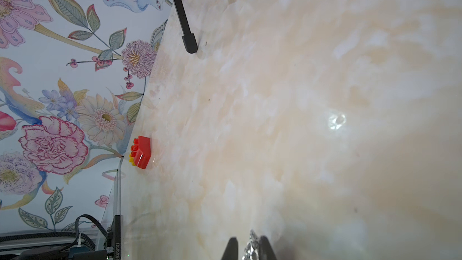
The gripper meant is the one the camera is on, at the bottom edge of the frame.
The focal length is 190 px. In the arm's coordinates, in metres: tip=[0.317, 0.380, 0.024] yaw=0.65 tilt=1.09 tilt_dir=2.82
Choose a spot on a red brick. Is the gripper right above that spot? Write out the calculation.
Red brick: pixel (140, 152)
Going straight down, the gripper lands at: (264, 247)
Error right in the picture ≈ -0.268 m
Error up in the picture ≈ 0.111 m
Picture right, in the arm's axes = (cos(yaw), sin(yaw)) = (cos(0.65), sin(0.65)) = (0.796, 0.605)
Picture up, in the arm's axes = (-sin(yaw), cos(yaw)) = (-0.605, 0.796)
Move = error right × picture right + error up × picture up = -0.268 × (0.796, 0.605) + 0.111 × (-0.605, 0.796) = (-0.280, -0.074) m
Goal = tip + move = (0.317, 0.380) + (-0.280, -0.074) = (0.037, 0.306) m
Distance to move = √((-0.280)² + (-0.074)²) = 0.290 m
Lined up (within 0.02 m)? 0.290 ≥ 0.02, so no
